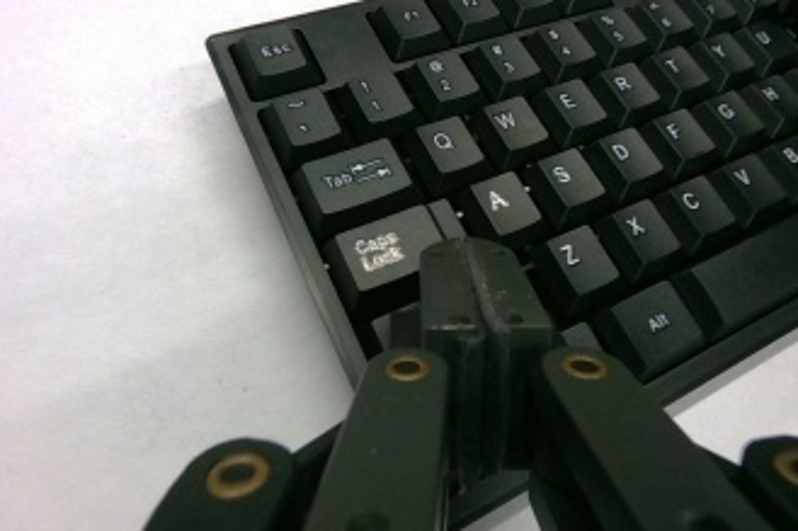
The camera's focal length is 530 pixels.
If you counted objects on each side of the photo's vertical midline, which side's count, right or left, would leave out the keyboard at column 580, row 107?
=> Left
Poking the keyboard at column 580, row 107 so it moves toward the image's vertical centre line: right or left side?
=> Right
